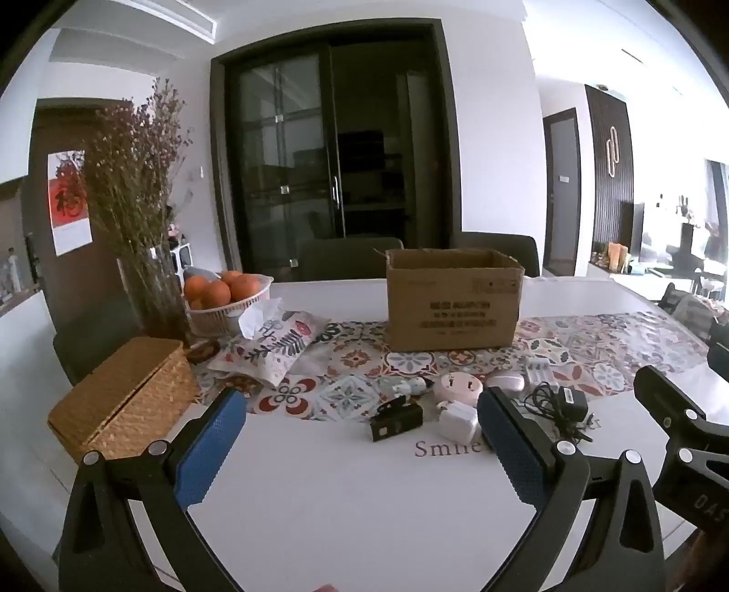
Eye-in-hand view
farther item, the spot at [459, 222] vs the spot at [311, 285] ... spot at [459, 222]
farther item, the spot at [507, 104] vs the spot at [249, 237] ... spot at [249, 237]
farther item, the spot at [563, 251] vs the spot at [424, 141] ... spot at [563, 251]
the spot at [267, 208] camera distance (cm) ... 172
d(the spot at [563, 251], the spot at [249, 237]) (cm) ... 362
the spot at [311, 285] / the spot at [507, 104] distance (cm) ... 158
